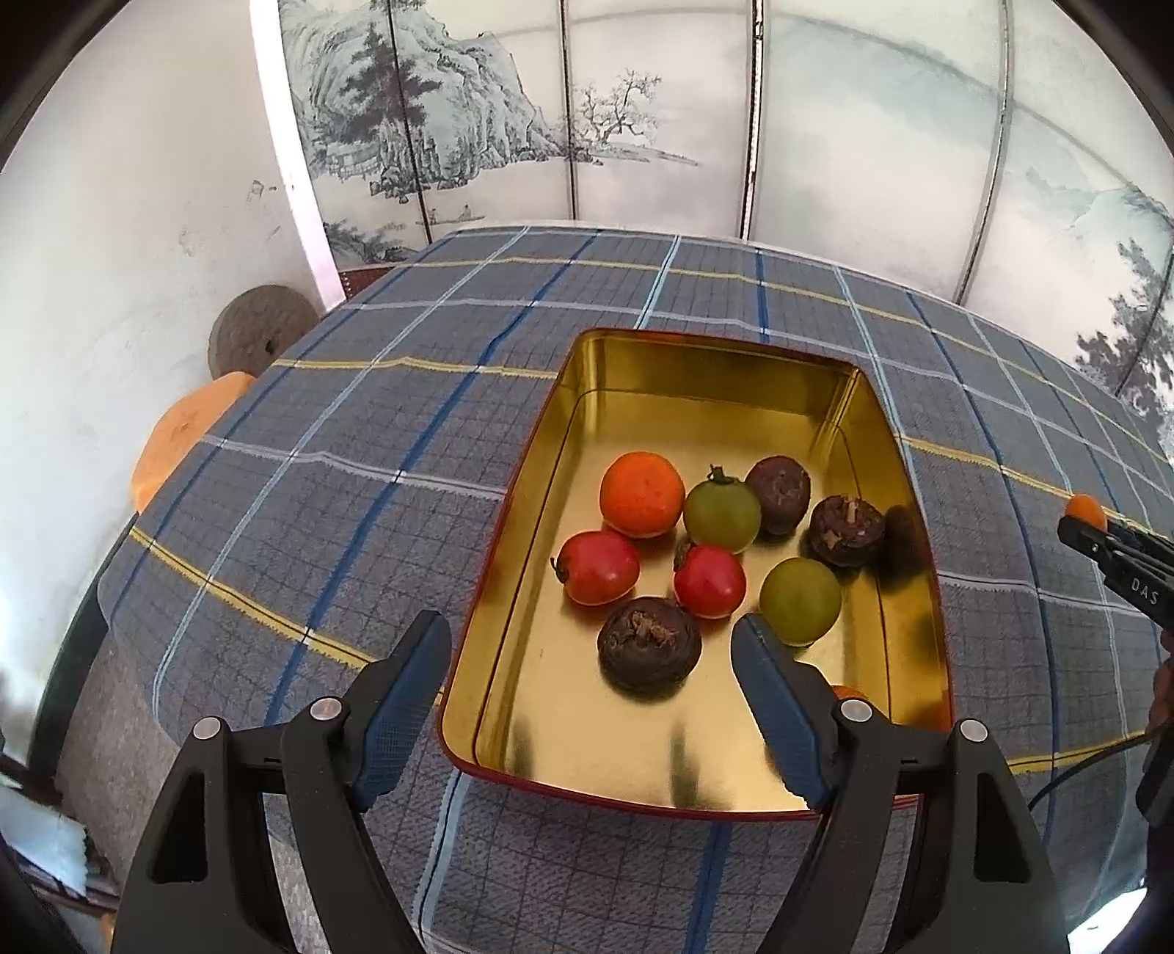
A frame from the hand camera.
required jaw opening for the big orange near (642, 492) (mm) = 39
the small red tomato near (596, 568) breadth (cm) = 3.3
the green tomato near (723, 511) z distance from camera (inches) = 7.5
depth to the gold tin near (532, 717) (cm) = 16.6
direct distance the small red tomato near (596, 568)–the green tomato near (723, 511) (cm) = 6.1
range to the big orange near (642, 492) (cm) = 19.8
